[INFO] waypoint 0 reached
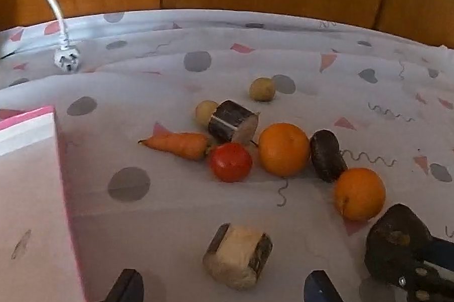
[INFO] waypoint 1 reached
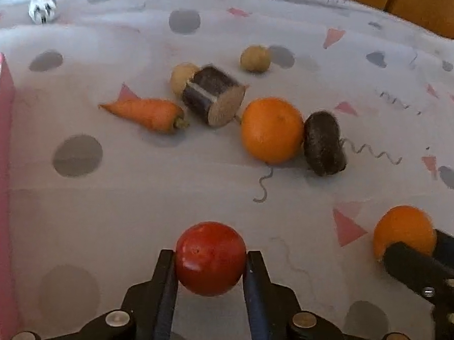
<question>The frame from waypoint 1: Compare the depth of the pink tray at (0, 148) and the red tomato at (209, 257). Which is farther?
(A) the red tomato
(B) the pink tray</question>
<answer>(B) the pink tray</answer>
